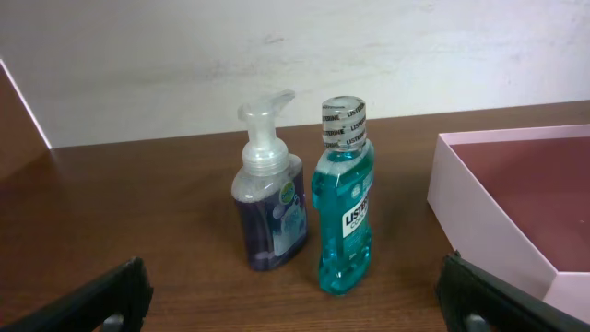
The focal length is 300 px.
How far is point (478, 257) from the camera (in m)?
0.255
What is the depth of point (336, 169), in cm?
21.2
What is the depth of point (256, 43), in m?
0.548
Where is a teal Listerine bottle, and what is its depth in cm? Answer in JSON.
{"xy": [343, 176], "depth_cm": 21.1}
